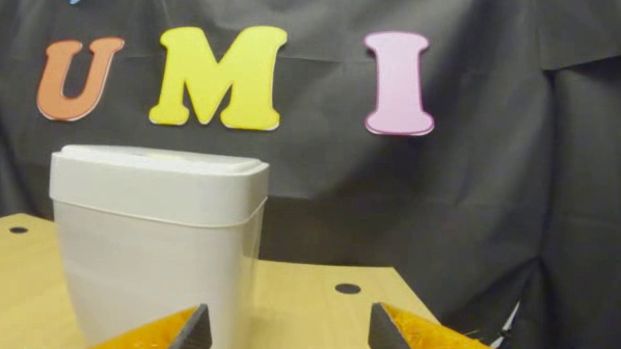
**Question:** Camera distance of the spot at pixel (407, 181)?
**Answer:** approximately 793 mm

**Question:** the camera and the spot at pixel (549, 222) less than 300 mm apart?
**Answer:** no

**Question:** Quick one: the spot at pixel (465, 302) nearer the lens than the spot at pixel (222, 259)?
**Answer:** no

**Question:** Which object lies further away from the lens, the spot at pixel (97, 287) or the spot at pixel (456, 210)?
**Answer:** the spot at pixel (456, 210)

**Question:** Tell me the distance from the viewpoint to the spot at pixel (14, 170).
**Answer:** approximately 773 mm

